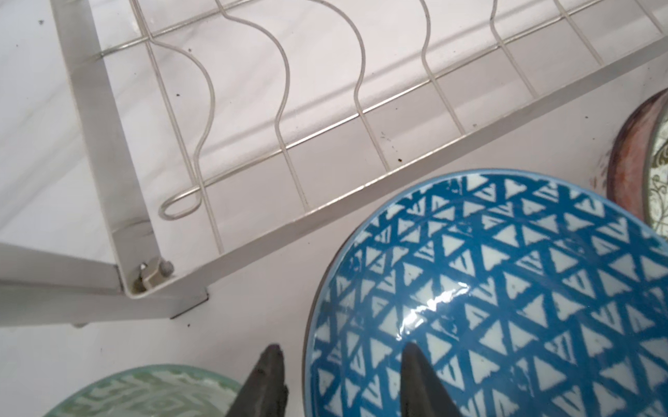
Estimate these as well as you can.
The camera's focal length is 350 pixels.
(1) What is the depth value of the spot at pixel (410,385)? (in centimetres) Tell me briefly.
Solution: 8.7 cm from the camera.
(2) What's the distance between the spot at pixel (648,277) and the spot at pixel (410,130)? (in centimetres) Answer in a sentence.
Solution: They're about 11.7 cm apart.
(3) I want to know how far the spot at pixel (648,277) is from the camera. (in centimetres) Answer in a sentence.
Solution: It's roughly 10.5 cm from the lens.
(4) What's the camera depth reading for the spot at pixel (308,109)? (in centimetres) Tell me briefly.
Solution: 19.5 cm or so.
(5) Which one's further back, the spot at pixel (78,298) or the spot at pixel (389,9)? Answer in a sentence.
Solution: The spot at pixel (389,9) is the farther one.
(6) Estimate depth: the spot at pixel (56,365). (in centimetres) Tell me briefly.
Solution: 18.1 cm, roughly.
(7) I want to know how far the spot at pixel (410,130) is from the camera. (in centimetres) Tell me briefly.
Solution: Roughly 19.1 cm from the viewpoint.
